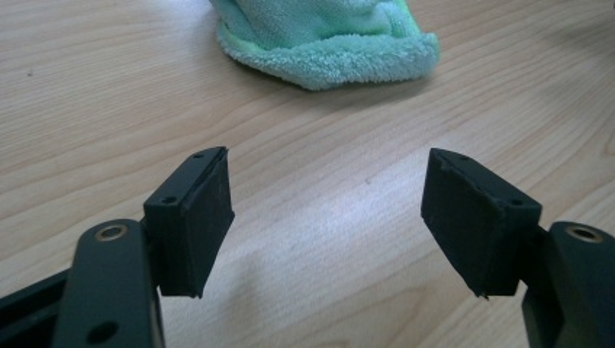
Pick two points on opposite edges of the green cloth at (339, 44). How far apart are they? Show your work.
Real size ≈ 12.6 cm
Endpoints: (221, 44), (438, 44)
Size in the image = 438 - 221 = 217 px
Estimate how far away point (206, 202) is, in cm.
7.9
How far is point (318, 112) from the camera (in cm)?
17.8
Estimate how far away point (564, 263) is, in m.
0.057
